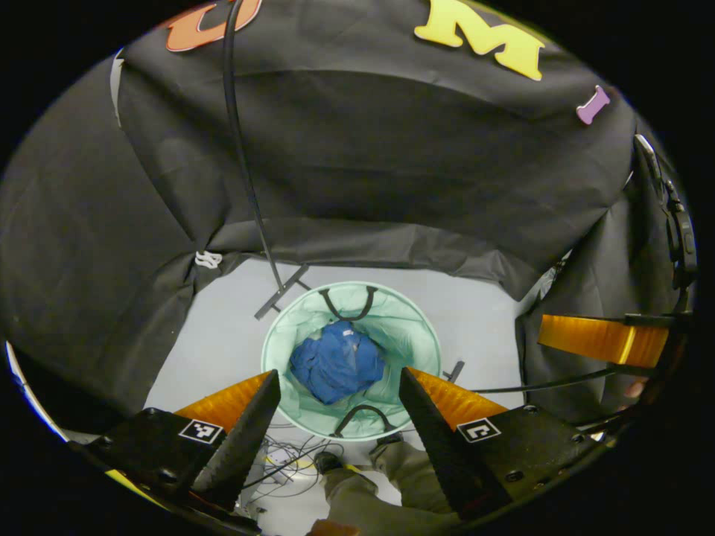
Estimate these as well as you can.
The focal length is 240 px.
camera range to the point at (x=464, y=180): 532 mm
sensor-to-point at (x=373, y=193) distance: 623 mm
farther from lens, the point at (x=204, y=289) or the point at (x=474, y=200): the point at (x=204, y=289)
lens-to-point at (x=267, y=126) distance: 437 mm
the point at (x=414, y=108) depth from viewpoint: 385 mm
